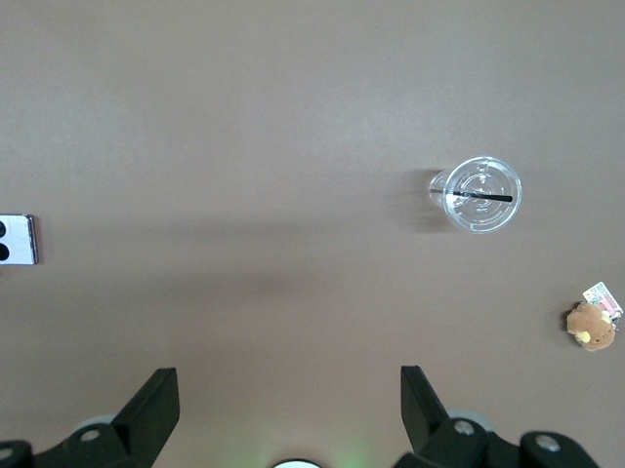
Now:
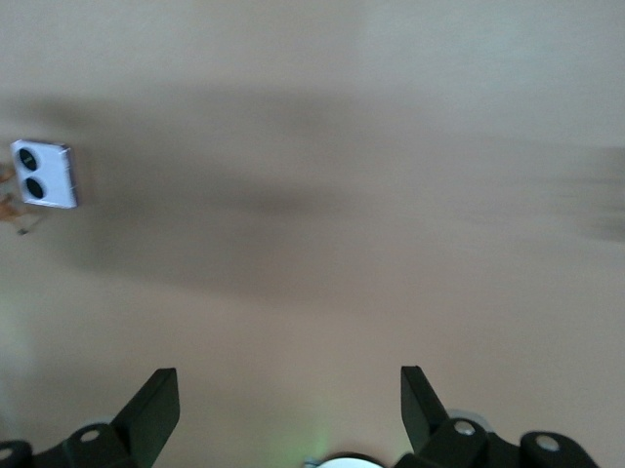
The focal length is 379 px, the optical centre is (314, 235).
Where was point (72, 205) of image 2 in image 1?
[30, 262]
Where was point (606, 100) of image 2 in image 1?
[395, 143]
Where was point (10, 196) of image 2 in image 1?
out of view
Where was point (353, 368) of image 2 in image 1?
[275, 370]
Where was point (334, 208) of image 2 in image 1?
[240, 236]
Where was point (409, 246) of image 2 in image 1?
[298, 256]
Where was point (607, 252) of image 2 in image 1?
[428, 239]
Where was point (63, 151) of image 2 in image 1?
[26, 220]
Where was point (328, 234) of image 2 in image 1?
[238, 257]
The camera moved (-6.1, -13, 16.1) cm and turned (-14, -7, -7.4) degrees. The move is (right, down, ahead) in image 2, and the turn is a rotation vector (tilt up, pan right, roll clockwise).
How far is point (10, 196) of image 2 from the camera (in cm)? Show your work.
In image 1: out of view, so can't triangulate
Depth by eye ~ 54.6 cm
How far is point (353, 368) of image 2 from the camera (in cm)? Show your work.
In image 1: (275, 370)
Lens distortion: small
Corrected for the turn = (275, 370) rotated by (14, 7, 7.4) degrees = (312, 269)
Shift in y = 269 - 368 = -99 px
Pixels from centre = 269 - 235 = 34 px
Depth = (focal length * move down - pixels from centre * move ahead) / shift = (379 * (-13) - 34 * 16.1) / (-99) = (-4927 - 547.4) / (-99) = -5474.4 / (-99) = 55.3 cm
